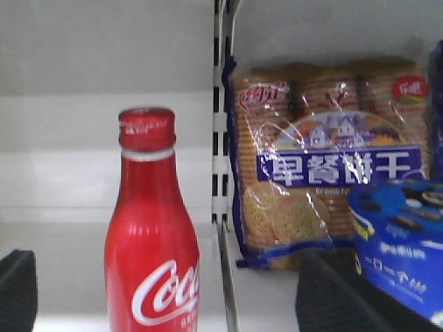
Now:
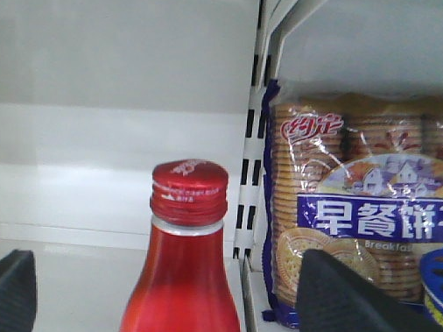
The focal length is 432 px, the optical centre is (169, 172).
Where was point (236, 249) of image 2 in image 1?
[214, 215]
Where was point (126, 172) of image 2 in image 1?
[111, 151]
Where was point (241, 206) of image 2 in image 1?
[215, 175]
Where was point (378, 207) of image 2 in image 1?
[323, 158]
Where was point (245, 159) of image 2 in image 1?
[215, 132]
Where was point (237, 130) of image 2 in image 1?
[205, 107]
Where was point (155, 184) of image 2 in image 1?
[121, 125]
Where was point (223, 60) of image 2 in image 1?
[188, 44]
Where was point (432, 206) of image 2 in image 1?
[369, 154]
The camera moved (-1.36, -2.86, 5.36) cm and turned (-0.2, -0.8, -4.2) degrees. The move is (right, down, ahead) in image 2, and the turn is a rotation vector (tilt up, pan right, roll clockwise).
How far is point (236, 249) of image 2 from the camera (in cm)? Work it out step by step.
Same point in image 1: (214, 215)
Lens distortion: small
Without the rotation = (214, 215) rotated by (0.2, 0.8, 4.2) degrees = (217, 217)
Shift in y = 217 − 249 = -32 px
Pixels from centre = 217 − 172 = 45 px
Depth = (focal length × move down − pixels from centre × move ahead) / shift = (432 × (-2.86) − 45 × 5.36) / (-32) = (-1235.52 − 241.2) / (-32) = -1476.72 / (-32) = 46.1 cm
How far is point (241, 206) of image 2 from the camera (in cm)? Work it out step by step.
Same point in image 1: (215, 175)
Lens distortion: small
Without the rotation = (215, 175) rotated by (0.2, 0.8, 4.2) degrees = (221, 177)
Shift in y = 177 − 206 = -29 px
Pixels from centre = 177 − 172 = 5 px
Depth = (focal length × move down − pixels from centre × move ahead) / shift = (432 × (-2.86) − 5 × 5.36) / (-29) = (-1235.52 − 26.8) / (-29) = -1262.32 / (-29) = 43.5 cm
